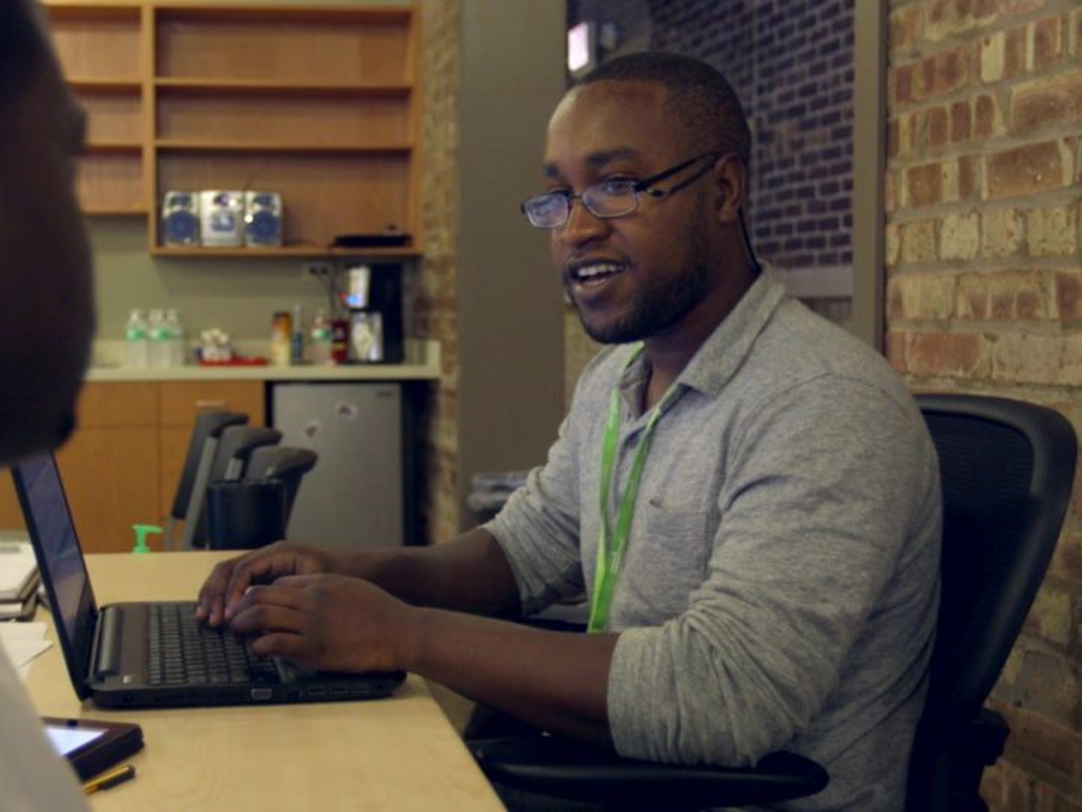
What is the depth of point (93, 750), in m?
1.238
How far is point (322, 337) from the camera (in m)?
6.383
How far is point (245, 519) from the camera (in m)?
2.234
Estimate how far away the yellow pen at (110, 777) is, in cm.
119.4
